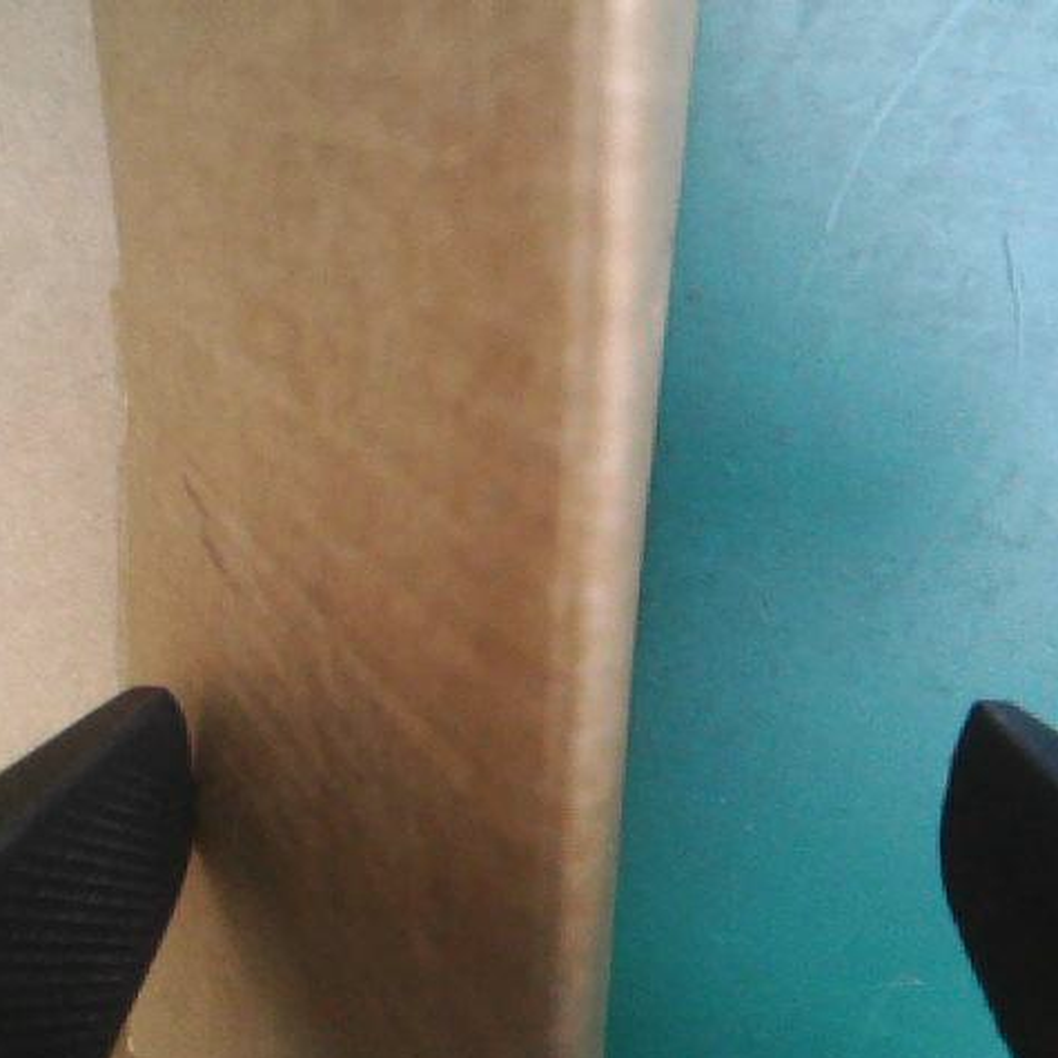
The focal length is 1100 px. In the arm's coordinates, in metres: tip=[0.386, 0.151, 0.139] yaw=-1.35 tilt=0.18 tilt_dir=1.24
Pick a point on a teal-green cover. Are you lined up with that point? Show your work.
Teal-green cover: at (970, 390)
Going straight down, the gripper lands at: (570, 771)
Error right in the image ≈ 0.049 m
Error up in the image ≈ 0.035 m
Image right, in the arm's axes = (cos(yaw), sin(yaw)) = (cos(-1.35), sin(-1.35)) = (0.219, -0.976)
Image up, in the arm's axes = (-sin(yaw), cos(yaw)) = (0.976, 0.219)
Move = error right × image right + error up × image up = 0.049 × (0.219, -0.976) + 0.035 × (0.976, 0.219) = (0.045, -0.040) m
New position = tip + move = (0.386, 0.151) + (0.045, -0.040) = (0.431, 0.111) m
Length of the move = √(0.045² + (-0.040)²) = 0.060 m
Lined up (within 0.02 m)? 0.060 ≥ 0.02, so no
